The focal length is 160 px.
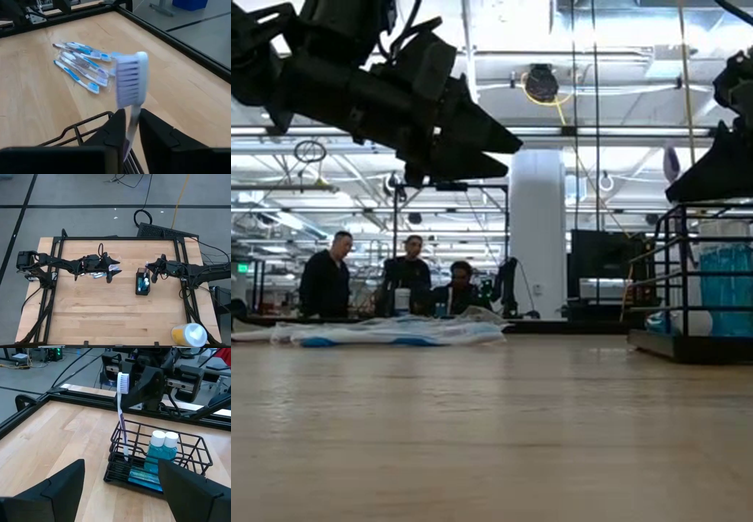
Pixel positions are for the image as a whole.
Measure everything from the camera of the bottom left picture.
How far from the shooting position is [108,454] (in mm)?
363

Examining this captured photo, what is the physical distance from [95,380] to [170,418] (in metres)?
2.941

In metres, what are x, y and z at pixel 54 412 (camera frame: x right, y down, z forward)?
(-0.194, -0.071, 0.485)

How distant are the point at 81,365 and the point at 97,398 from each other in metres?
3.991

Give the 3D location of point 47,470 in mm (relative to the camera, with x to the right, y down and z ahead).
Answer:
(-137, 70, 305)

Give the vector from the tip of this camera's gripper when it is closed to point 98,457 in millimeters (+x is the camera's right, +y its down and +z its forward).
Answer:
(-41, 29, 242)

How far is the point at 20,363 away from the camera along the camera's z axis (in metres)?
3.631

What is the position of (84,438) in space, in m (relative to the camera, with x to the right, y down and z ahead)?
(-0.082, 0.008, 0.400)

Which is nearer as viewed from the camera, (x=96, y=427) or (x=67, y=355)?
(x=96, y=427)

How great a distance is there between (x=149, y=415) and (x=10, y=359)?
14.286ft

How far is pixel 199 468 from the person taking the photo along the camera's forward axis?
0.360 metres

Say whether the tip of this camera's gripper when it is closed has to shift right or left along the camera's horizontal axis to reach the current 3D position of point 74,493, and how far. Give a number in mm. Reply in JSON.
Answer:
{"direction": "left", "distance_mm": 25}

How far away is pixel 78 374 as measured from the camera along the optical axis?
3.571 meters

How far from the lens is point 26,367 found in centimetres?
364.2

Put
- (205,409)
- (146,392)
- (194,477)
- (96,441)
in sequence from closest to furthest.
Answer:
1. (194,477)
2. (146,392)
3. (96,441)
4. (205,409)

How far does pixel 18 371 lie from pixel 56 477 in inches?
167.56

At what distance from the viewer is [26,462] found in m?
0.314

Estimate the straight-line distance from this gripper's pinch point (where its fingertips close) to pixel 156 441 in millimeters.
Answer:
175

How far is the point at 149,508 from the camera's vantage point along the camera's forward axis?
269 mm

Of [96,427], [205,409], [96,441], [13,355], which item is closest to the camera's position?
[96,441]

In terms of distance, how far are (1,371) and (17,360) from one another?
468 millimetres

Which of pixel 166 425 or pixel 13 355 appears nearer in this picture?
pixel 166 425

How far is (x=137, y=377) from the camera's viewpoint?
0.277m

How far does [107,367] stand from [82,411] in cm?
23.6

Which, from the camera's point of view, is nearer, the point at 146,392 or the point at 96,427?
the point at 146,392

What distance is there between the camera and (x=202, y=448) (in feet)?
1.392

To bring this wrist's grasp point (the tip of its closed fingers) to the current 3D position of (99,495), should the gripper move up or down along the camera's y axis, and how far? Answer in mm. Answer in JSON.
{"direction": "down", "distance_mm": 87}
